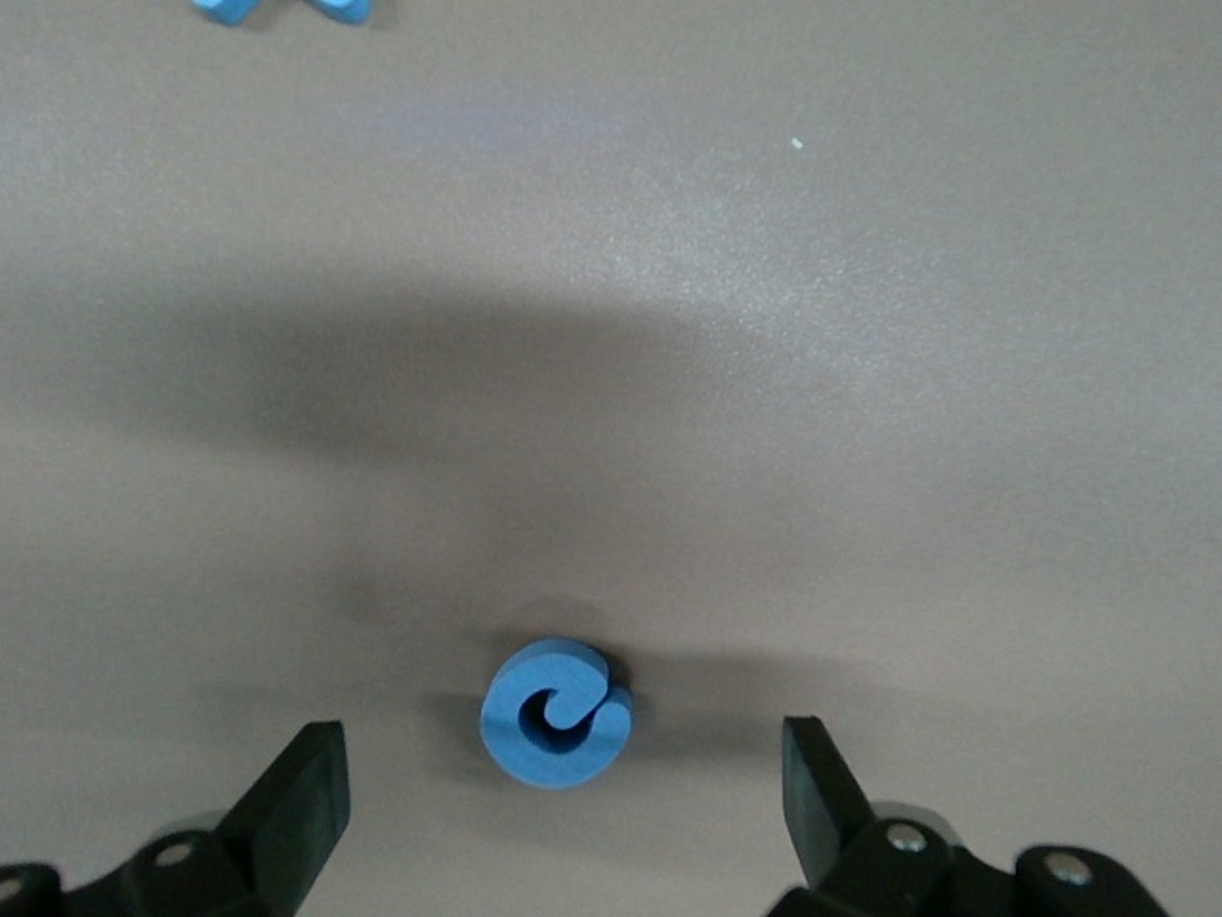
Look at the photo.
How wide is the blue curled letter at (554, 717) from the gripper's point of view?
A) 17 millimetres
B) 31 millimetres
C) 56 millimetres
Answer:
B)
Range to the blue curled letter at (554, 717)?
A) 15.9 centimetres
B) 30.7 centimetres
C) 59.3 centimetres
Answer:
A)
